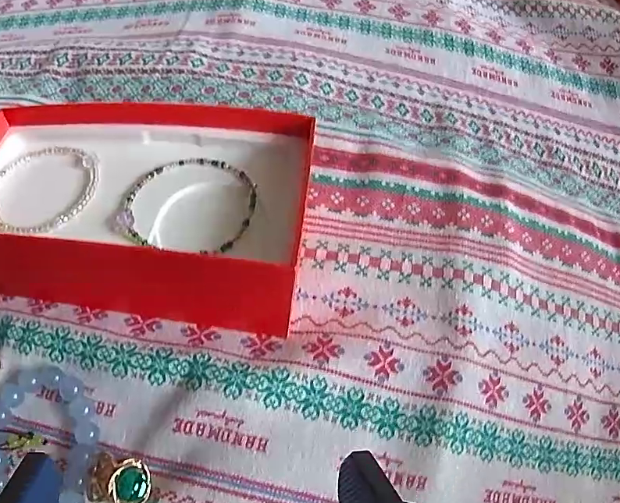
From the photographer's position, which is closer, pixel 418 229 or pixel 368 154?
pixel 418 229

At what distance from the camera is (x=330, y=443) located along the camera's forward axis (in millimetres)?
193

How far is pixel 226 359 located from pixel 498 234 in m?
0.169

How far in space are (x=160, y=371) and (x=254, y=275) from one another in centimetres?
6.4

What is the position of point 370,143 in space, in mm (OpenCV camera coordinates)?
(39, -68, 295)

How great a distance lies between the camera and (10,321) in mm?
206

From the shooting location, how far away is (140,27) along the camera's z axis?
1.191 ft

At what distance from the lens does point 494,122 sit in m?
0.337

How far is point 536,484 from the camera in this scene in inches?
7.52

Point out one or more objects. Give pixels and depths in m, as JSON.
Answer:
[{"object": "red box", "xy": [131, 278], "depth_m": 0.196}, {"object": "patterned bedspread", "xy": [490, 215], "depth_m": 0.271}]

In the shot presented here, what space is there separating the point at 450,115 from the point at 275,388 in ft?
0.781

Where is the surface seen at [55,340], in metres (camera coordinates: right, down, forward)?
(-0.121, 0.040, 0.203)

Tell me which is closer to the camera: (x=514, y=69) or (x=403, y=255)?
(x=403, y=255)

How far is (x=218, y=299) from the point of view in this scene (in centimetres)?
20.3

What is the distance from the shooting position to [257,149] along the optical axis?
241mm

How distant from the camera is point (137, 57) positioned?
0.319m

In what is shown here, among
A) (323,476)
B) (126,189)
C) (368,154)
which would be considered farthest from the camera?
(368,154)

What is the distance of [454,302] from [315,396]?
0.288 feet
